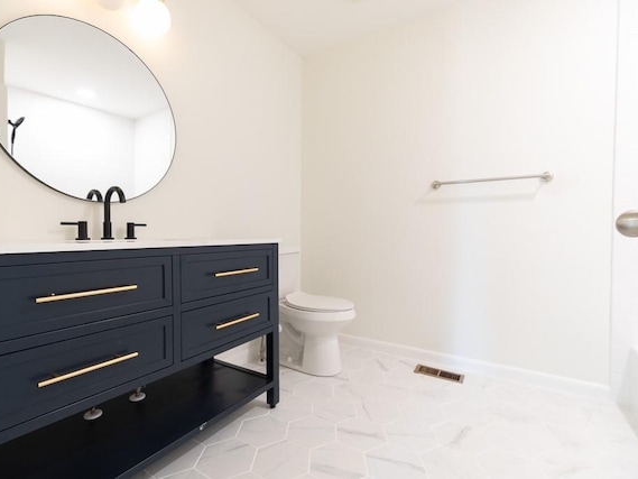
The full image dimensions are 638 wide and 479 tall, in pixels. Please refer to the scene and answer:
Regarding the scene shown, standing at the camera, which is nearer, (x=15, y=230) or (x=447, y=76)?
(x=15, y=230)

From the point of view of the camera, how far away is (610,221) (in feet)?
5.36

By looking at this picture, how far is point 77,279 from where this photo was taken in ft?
2.76

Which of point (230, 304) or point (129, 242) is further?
point (230, 304)

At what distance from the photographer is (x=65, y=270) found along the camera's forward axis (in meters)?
0.82

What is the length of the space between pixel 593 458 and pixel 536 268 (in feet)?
2.90

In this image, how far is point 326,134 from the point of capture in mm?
2457

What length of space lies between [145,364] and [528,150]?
2098 millimetres

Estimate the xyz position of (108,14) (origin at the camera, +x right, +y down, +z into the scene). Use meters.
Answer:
(-0.90, -0.96, 1.30)

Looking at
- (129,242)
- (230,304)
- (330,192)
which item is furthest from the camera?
(330,192)

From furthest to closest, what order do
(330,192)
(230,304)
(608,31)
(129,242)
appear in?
(330,192)
(608,31)
(230,304)
(129,242)

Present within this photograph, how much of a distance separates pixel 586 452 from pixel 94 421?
189cm

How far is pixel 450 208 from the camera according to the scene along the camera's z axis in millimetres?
2011

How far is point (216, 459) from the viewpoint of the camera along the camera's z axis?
1168 mm

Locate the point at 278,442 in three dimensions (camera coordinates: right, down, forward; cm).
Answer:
(-17, 82, 127)

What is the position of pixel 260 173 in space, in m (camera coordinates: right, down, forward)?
(-0.40, -0.46, 2.16)

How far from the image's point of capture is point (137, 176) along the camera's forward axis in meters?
1.43

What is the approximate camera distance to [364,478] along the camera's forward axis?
1.09m

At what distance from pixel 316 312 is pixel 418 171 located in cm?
114

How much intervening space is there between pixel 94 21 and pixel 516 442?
2433 millimetres

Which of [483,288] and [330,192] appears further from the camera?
[330,192]

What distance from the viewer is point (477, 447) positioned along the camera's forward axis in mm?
1279

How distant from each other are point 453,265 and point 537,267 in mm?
425
